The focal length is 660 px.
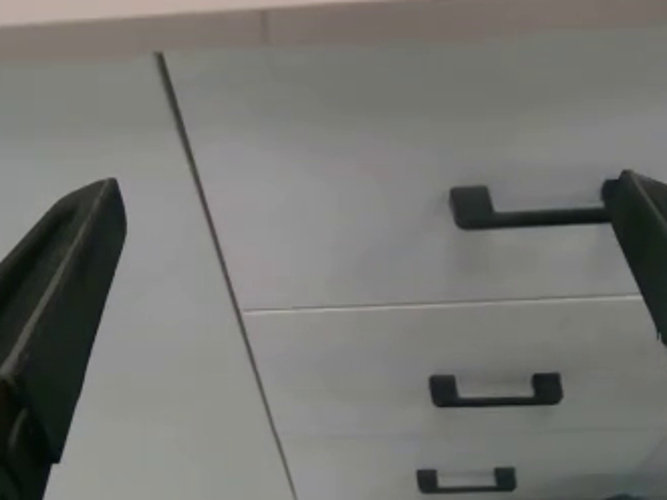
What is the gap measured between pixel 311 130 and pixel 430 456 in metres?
0.449

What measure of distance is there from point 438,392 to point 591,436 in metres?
0.204

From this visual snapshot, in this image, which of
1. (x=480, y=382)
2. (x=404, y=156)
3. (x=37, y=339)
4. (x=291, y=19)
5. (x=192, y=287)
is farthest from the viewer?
(x=480, y=382)

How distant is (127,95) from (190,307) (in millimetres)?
179

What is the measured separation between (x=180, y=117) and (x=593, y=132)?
0.205m

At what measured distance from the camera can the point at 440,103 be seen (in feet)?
1.019

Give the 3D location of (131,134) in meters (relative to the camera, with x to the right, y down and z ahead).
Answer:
(-0.098, -0.057, 0.318)

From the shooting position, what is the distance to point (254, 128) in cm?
31.9

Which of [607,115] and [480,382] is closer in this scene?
[607,115]

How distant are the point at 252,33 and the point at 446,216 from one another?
0.539 feet

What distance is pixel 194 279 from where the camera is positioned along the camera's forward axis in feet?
1.365

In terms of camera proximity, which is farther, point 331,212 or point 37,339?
point 331,212

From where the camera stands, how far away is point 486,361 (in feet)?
1.677

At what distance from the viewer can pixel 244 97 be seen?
304 millimetres

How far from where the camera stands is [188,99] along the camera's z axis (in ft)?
0.995

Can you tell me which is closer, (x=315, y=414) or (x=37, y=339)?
(x=37, y=339)

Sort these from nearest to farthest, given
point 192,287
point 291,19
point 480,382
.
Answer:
point 291,19 < point 192,287 < point 480,382

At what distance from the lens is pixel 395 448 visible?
2.132 feet

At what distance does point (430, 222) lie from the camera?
0.379 m

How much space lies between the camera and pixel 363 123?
31.9 cm

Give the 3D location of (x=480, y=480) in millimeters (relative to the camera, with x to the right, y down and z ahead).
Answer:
(161, 252, 728)

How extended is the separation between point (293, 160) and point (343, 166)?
0.026m

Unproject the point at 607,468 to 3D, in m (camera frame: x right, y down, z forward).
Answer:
(0.291, 0.232, 0.706)
